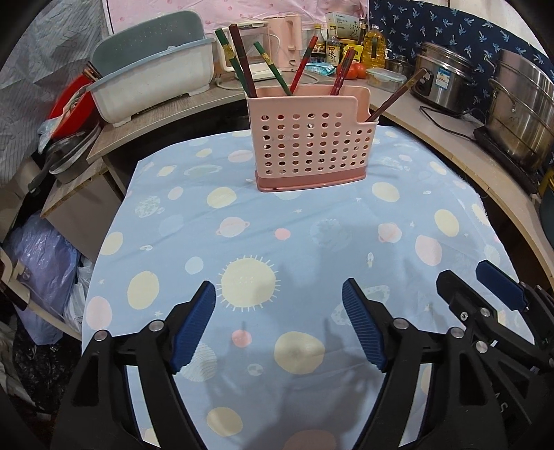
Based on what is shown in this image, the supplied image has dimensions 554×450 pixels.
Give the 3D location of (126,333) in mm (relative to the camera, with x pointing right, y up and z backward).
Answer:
(-183, -132, -185)

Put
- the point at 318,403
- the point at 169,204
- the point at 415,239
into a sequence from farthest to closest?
the point at 169,204
the point at 415,239
the point at 318,403

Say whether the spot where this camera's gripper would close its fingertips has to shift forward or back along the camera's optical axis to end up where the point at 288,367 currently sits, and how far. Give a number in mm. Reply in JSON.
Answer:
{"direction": "forward", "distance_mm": 40}

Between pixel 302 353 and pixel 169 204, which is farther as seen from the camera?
pixel 169 204

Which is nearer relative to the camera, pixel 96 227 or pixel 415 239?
pixel 415 239

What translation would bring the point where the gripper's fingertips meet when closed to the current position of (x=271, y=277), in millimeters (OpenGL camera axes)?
(-7, -24, -104)

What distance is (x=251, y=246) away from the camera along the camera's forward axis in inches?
10.32

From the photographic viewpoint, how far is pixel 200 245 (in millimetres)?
265

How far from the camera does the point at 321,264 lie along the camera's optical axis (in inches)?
9.51

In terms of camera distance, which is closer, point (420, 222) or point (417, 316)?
point (417, 316)

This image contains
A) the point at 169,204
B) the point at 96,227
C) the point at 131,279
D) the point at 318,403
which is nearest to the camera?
the point at 318,403

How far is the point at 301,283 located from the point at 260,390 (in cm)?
12.5

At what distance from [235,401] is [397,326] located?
174 mm

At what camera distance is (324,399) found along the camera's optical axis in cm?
14.7

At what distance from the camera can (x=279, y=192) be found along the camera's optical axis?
0.322 meters

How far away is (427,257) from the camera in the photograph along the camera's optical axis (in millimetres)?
234

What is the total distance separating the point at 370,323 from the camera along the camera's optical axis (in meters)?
0.078

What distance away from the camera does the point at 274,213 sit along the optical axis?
29.6 centimetres

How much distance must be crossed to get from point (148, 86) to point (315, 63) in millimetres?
717

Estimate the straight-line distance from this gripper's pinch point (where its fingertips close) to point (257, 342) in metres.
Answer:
0.103

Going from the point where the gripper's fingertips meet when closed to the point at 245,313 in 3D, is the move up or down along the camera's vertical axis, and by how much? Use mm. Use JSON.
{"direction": "down", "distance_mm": 58}

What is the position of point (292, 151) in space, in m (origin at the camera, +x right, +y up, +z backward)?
(0.020, 0.099, -0.279)

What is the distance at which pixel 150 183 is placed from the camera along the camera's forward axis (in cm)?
36.3

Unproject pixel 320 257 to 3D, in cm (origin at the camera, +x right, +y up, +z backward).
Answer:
(5.0, -3.9, -24.8)

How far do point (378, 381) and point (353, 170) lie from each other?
0.298 m

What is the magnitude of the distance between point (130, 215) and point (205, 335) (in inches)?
9.96

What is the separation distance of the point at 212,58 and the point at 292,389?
2.553 ft
